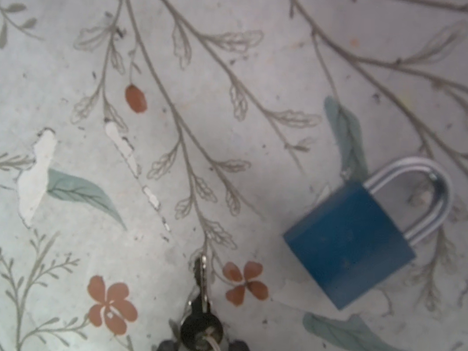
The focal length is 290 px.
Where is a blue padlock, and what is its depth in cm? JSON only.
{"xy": [351, 248], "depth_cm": 7.7}
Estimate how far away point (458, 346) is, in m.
0.088
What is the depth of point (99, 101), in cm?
9.0
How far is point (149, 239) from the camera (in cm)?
9.5
